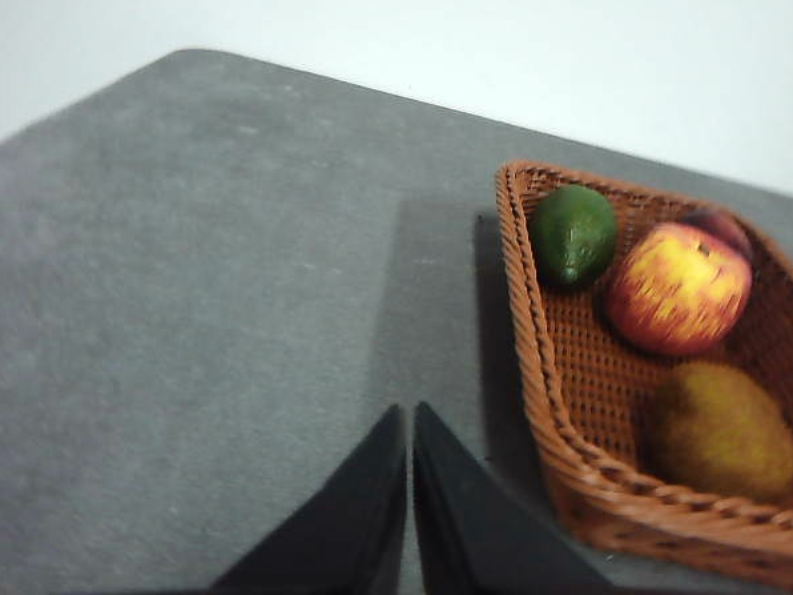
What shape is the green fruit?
Oval, slightly pointed
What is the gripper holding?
Nothing
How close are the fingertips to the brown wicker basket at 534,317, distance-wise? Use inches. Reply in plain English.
The straight-line distance between the gripper tips and the brown wicker basket at 534,317 is 6.4 inches.
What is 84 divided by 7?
84 divided by 7 is 12.
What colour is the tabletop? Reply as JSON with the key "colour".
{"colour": "grey"}
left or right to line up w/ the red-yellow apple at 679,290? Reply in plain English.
For alignment with the red-yellow apple at 679,290, the direction of travel is right.
